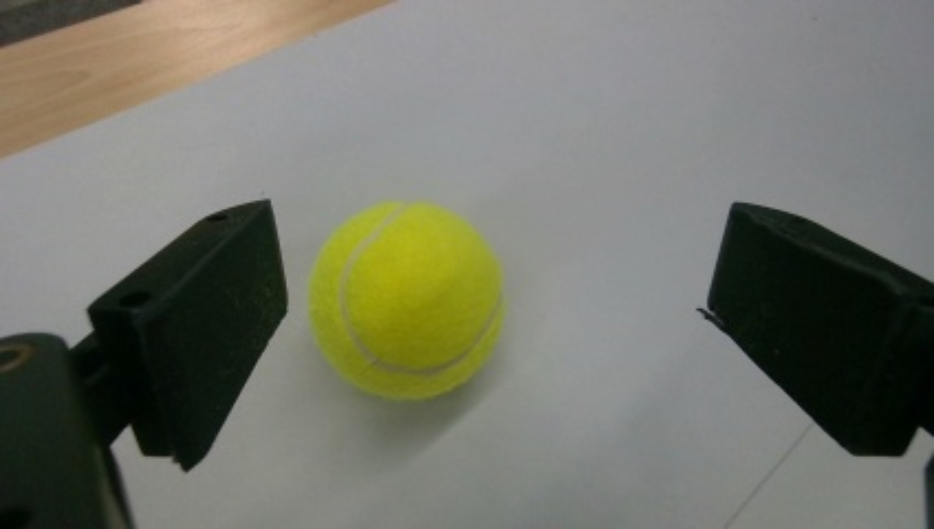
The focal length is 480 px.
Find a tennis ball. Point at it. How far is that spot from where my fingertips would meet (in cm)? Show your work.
Where the fingertips would meet: at (487, 243), depth: about 10.8 cm
Tennis ball: at (406, 274), depth: about 13.6 cm
Ahead = object depth - fingertip depth = 13.6 - 10.8 = 2.8 cm
Right of the fingertips: about -2.2 cm
Down from the fingertips: about 0.7 cm
Total distance = sqrt(ahead^2 + right^2 + down^2) = sqrt(2.8^2 + (-2.2)^2 + 0.7^2) = 3.6 cm
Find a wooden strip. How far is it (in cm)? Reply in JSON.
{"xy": [91, 69], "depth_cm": 26.5}
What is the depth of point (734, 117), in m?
0.268
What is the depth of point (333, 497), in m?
0.161
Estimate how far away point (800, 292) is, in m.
0.075
